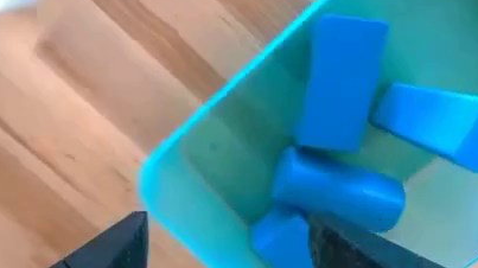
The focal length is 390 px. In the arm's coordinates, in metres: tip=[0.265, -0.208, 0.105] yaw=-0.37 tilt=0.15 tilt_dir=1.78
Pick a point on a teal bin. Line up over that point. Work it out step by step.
Teal bin: at (201, 134)
Where the gripper would land: (229, 145)
Gap right in the image: about -0.016 m
Gap up in the image: about 0.006 m
Image right, in the arm's axes = (cos(yaw), sin(yaw)) = (cos(-0.37), sin(-0.37)) = (0.932, -0.362)
Image up, in the arm's axes = (-sin(yaw), cos(yaw)) = (0.362, 0.932)
Move = gap right * image right + gap up * image up = -0.016 * (0.932, -0.362) + 0.006 * (0.362, 0.932) = (-0.013, 0.011) m
Target = tip + move = (0.265, -0.208) + (-0.013, 0.011) = (0.252, -0.197) m
Distance to move = sqrt((-0.013)^2 + 0.011^2) = 0.017 m
Lined up already (within 0.02 m)? 0.017 < 0.02, so yes
